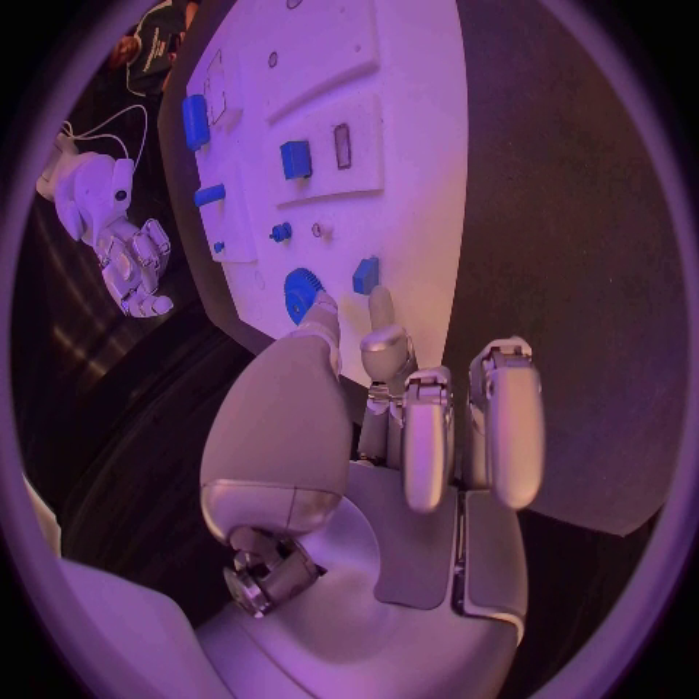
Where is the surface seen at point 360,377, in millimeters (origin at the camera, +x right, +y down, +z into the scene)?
(10, 26, 236)

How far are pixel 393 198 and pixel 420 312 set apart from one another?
0.227 ft

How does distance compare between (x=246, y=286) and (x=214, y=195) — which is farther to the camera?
(x=246, y=286)

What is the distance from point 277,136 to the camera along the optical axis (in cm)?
12.7

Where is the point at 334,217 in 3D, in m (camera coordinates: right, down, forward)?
(-0.014, -0.086, 0.147)

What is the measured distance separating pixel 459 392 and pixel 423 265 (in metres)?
0.095

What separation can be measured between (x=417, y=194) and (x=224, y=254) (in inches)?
11.19

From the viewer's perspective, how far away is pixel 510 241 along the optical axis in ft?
0.287

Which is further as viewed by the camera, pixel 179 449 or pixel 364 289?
pixel 179 449

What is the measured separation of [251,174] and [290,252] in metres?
0.088

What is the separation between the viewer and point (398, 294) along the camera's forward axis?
0.151m

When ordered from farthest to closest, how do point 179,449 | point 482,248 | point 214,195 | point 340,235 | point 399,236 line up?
point 179,449 > point 214,195 > point 340,235 > point 399,236 > point 482,248

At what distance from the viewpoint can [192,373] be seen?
868mm

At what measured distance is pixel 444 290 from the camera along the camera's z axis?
127mm

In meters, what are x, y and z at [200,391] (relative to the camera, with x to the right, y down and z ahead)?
(-0.750, 0.160, 0.815)

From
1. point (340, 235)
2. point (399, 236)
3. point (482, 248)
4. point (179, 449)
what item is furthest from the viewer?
point (179, 449)

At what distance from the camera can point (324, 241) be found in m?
0.165

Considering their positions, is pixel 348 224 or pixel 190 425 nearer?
pixel 348 224

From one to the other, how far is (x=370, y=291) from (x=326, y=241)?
5.7 cm

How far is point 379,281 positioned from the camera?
0.509 ft

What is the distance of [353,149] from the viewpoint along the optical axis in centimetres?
10.5

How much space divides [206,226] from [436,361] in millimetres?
371

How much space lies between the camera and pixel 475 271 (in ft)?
0.358
